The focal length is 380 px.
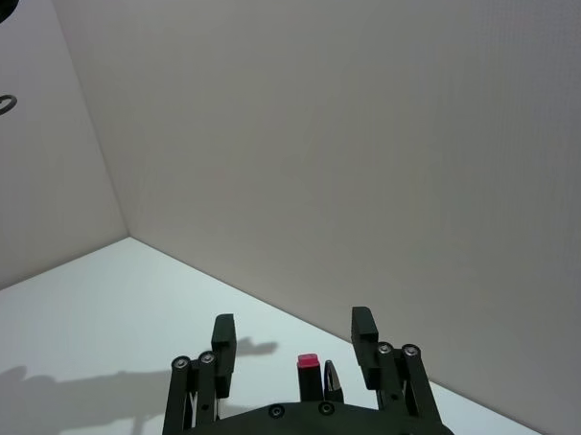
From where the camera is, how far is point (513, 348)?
0.301 metres

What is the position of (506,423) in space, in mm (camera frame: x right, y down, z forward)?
(188, 180, 331)

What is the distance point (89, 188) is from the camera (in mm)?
764

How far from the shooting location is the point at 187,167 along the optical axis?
0.555m

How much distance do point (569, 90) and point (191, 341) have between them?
0.458 metres

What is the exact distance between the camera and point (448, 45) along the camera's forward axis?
0.245 meters

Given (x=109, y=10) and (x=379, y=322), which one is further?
(x=109, y=10)

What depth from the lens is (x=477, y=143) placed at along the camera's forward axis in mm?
257

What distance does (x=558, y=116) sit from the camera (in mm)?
219

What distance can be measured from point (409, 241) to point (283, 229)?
0.167 metres

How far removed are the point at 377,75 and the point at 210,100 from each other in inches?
9.06

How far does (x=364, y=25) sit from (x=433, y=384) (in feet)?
1.106

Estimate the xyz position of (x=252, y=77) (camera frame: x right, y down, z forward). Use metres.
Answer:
(-0.039, -0.144, 0.384)

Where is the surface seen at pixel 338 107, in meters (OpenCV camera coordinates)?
(0.042, -0.095, 0.326)

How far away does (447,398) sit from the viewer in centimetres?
36.3

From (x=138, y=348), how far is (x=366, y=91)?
424 millimetres

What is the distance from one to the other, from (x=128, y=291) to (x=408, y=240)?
47.6 centimetres

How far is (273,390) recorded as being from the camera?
404 millimetres

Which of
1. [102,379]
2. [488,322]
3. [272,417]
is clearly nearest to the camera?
[272,417]

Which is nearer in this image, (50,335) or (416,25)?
(416,25)

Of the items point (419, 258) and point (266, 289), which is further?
point (266, 289)

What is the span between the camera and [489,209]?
0.884 ft

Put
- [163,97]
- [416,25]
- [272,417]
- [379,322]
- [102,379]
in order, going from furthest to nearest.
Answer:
1. [163,97]
2. [102,379]
3. [379,322]
4. [416,25]
5. [272,417]
